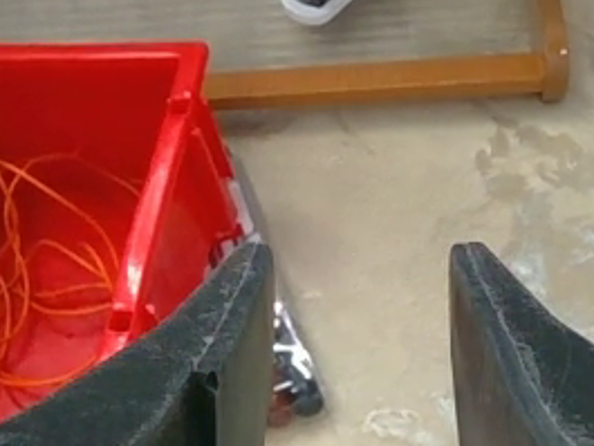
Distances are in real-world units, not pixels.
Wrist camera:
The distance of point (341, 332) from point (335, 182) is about 78 millimeters.
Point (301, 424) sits 383 millimeters from the camera.
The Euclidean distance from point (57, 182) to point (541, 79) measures 223 millimeters.
